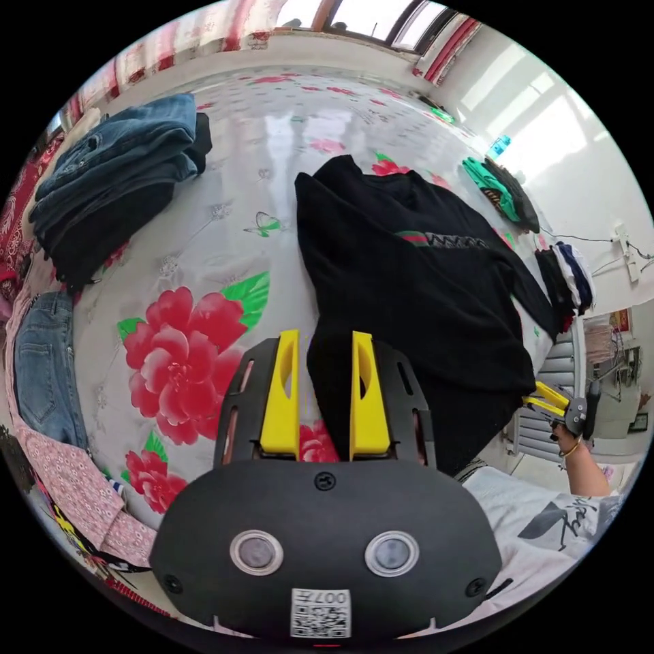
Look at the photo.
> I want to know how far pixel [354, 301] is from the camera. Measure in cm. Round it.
25 cm
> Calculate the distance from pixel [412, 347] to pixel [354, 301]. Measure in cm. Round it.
10 cm
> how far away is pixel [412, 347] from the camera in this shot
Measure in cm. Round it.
25 cm
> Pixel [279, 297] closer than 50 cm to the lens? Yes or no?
yes
